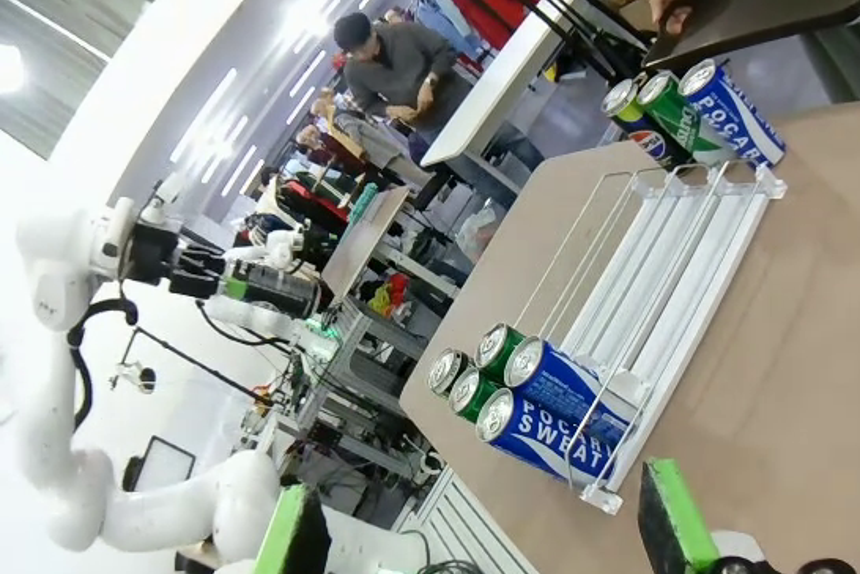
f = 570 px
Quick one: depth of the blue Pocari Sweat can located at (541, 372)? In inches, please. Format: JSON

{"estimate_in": 19.0}

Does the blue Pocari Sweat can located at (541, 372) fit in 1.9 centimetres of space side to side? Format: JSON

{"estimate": false}

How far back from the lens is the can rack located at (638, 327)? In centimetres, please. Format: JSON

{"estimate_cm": 62.0}

